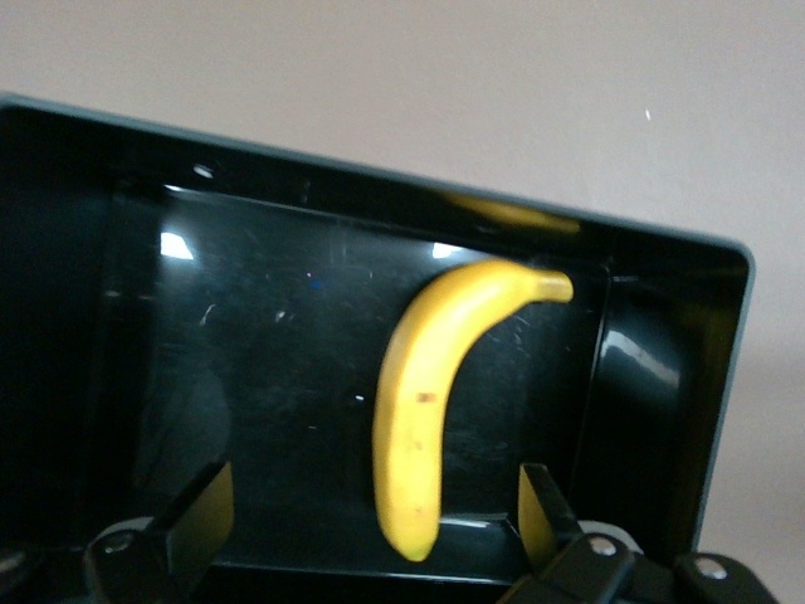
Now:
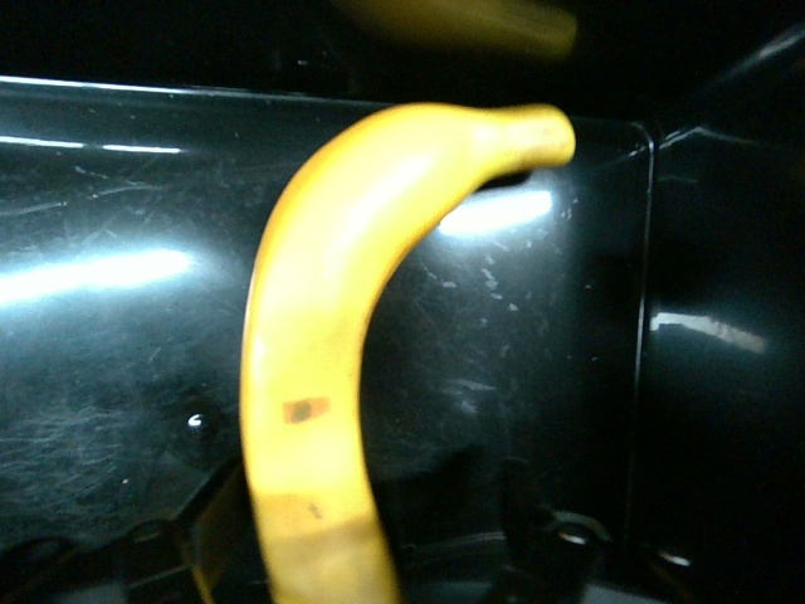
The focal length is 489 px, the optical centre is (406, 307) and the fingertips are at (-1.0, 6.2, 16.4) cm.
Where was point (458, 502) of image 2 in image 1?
[484, 456]
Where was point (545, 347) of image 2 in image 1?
[541, 378]
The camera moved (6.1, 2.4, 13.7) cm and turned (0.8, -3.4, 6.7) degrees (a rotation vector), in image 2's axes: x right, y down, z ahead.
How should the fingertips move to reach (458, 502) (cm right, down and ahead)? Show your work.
Match in image 1: (484, 456)
Lens distortion: small
With the camera's turn undone = (484, 456) rotated by (-0.8, 3.4, -6.7) degrees = (532, 453)
Parallax in x = 532 - 458 = 74 px
Pixels from centre = 532 - 406 = 126 px
Depth = (focal length · move right - pixels from centre · move ahead) / parallax = (489 · 6.1 - 126 · 13.7) / 74 = (2982.9 - 1726.2) / 74 = 1256.7 / 74 = 17.0 cm
Right of the camera = (x - centre x) · depth / focal length = (458 - 406) · 17.0 / 489 = 1.8 cm
Down from the camera = (y - centre y) · depth / focal length = (502 - 307) · 17.0 / 489 = 6.8 cm
From the fingertips = (right, down, depth) - fingertips = (1.8, 6.8, 17.0) - (-1.0, 6.2, 16.4) = (2.8, 0.6, 0.6) cm
Between the fingers? maybe
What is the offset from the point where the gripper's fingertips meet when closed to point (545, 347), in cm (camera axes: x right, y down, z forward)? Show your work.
Match in image 1: (541, 378)
Lens distortion: small
With the camera's turn undone = (541, 378) rotated by (-0.8, 3.4, -6.7) degrees = (581, 368)
Parallax in x = 581 - 545 = 36 px
Pixels from centre = 581 - 406 = 175 px
Depth = (focal length · move right - pixels from centre · move ahead) / parallax = (489 · 6.1 - 175 · 13.7) / 36 = (2982.9 - 2397.5) / 36 = 585.4 / 36 = 16.3 cm
Right of the camera = (x - centre x) · depth / focal length = (545 - 406) · 16.3 / 489 = 4.6 cm
Down from the camera = (y - centre y) · depth / focal length = (347 - 307) · 16.3 / 489 = 1.3 cm
From the fingertips = (right, down, depth) - fingertips = (4.6, 1.3, 16.3) - (-1.0, 6.2, 16.4) = (5.6, -4.9, -0.1) cm
Between the fingers? no
